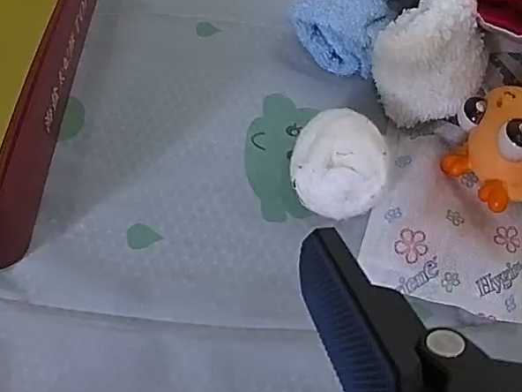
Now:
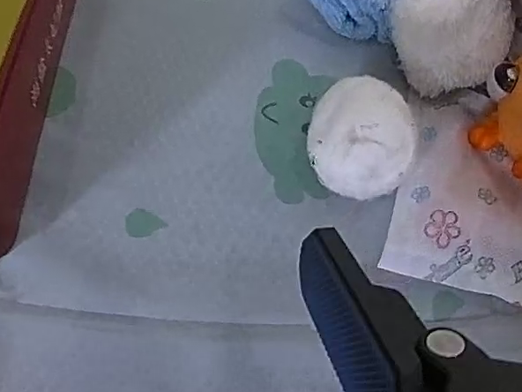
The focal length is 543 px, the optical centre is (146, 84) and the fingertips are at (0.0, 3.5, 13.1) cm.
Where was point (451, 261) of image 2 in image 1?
[418, 275]
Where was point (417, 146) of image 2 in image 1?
[389, 172]
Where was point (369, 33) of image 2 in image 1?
[353, 70]
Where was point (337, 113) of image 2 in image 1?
[317, 141]
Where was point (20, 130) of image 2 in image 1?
[35, 150]
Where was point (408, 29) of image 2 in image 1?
[386, 66]
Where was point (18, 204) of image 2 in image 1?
[31, 216]
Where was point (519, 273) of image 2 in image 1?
[483, 287]
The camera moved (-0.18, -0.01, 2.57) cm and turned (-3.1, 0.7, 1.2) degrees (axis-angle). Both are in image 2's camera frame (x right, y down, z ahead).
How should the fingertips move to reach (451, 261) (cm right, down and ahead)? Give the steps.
Same point in image 1: (418, 275)
Lens distortion: too large to triangulate
Depth: about 16.3 cm
Right of the camera: about 10.8 cm
Down from the camera: about 6.2 cm
Offset = (right, down, depth) - fingertips = (10.8, 6.2, 16.3) - (0.0, 3.5, 13.1) = (10.8, 2.7, 3.2) cm
Between the fingers? no
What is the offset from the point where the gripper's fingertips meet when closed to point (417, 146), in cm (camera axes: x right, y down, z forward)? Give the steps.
Same point in image 1: (389, 172)
Lens distortion: significant, but it mostly cancels in the depth
With the camera's turn undone = (389, 172) rotated by (3.1, -0.7, -1.2) degrees = (381, 137)
Parallax in x = 381 - 417 = -36 px
Pixels from centre = 381 - 146 = 235 px
Depth = (focal length * move right - pixels from centre * move ahead) / parallax = (543 * (-0.18) - 235 * 2.57) / (-36) = (-97.74 - 603.95) / (-36) = -701.69 / (-36) = 19.5 cm
Right of the camera: about 10.7 cm
Down from the camera: about 2.4 cm
Offset = (right, down, depth) - fingertips = (10.7, 2.4, 19.5) - (0.0, 3.5, 13.1) = (10.7, -1.1, 6.4) cm
Between the fingers? no
